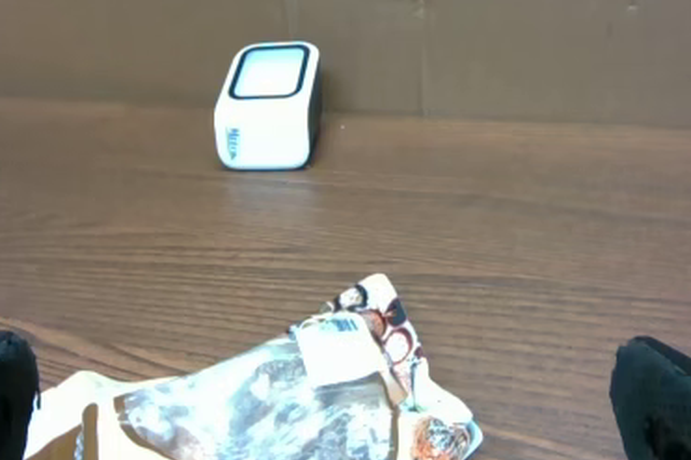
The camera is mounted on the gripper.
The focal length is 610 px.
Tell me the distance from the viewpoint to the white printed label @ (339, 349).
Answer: 30.9 centimetres
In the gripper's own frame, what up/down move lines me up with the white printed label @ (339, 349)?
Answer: Down 15.3 centimetres
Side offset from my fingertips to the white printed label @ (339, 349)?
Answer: Right 0.5 centimetres
